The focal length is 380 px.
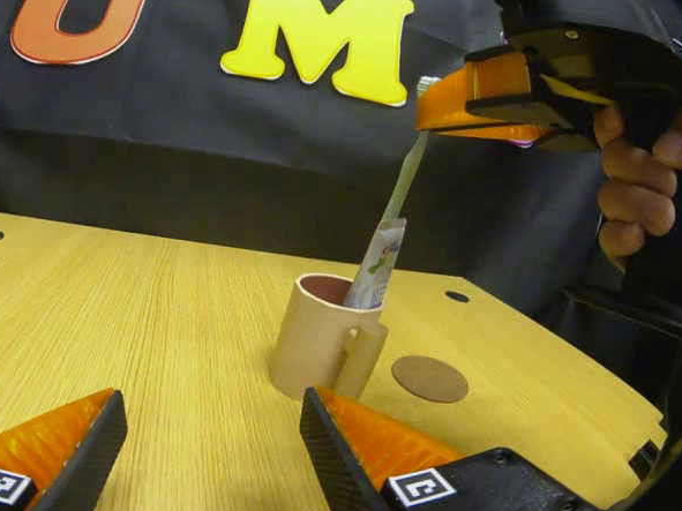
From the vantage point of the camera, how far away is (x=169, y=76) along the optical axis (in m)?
0.491

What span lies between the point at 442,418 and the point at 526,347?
11.55 inches

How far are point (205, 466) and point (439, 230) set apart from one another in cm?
69.1

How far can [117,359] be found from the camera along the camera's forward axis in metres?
0.235

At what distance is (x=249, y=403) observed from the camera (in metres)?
0.245

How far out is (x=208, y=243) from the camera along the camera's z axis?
23.93 inches

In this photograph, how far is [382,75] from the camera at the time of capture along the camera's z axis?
24.18 inches

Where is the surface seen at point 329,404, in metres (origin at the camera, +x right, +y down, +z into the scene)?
(-0.001, 0.068, 0.140)

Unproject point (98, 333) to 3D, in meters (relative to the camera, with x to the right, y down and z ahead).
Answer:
(-0.198, 0.079, 0.255)

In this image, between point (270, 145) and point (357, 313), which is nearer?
point (357, 313)

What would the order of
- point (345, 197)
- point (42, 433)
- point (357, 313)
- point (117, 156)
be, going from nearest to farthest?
1. point (42, 433)
2. point (357, 313)
3. point (117, 156)
4. point (345, 197)

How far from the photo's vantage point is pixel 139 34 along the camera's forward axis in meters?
0.447

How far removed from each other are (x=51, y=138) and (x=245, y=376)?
0.537 metres

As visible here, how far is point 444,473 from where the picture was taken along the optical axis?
81 millimetres

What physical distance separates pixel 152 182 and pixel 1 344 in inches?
16.47

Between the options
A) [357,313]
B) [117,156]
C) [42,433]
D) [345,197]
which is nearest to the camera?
[42,433]

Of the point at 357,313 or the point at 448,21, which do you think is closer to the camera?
the point at 357,313

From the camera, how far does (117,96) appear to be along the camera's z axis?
46.6 centimetres

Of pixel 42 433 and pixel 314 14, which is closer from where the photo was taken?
pixel 42 433

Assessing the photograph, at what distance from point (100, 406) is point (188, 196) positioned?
51.8cm

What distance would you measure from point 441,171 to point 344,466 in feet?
2.314

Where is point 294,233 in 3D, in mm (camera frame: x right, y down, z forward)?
(-82, -45, 658)

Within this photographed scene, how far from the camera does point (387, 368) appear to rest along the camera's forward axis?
354 millimetres
